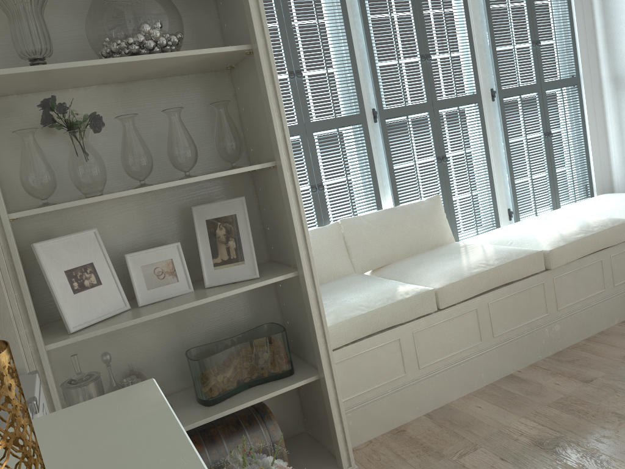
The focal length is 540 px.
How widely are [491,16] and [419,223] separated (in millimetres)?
1598

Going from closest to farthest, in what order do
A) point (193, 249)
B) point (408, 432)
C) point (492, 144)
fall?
point (193, 249)
point (408, 432)
point (492, 144)

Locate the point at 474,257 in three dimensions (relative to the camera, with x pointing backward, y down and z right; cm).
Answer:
(-306, 13, 92)

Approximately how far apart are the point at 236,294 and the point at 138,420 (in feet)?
5.73

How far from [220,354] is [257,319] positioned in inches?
13.5

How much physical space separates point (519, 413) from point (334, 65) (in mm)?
2215

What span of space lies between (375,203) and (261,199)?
1377 millimetres

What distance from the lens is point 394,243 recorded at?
10.9 feet

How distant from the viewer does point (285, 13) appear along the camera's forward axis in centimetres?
311

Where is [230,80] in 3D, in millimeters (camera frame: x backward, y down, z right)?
(-2185, -620, -331)

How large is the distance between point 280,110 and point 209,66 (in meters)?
0.37

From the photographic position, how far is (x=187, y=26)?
210 cm

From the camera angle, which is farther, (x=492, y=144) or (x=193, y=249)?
(x=492, y=144)

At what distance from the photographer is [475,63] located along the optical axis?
12.3 feet

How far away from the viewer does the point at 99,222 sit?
6.55ft

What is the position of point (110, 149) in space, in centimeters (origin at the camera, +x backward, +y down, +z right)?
(-200, -31, -75)

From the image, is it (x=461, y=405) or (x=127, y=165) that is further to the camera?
(x=461, y=405)

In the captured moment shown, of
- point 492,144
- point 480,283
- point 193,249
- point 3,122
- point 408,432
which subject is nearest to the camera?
point 3,122

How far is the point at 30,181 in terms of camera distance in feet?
5.63

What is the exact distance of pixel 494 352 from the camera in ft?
9.62

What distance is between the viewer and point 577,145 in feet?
13.9

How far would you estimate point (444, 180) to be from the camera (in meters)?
3.68

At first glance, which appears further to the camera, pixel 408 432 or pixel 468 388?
pixel 468 388
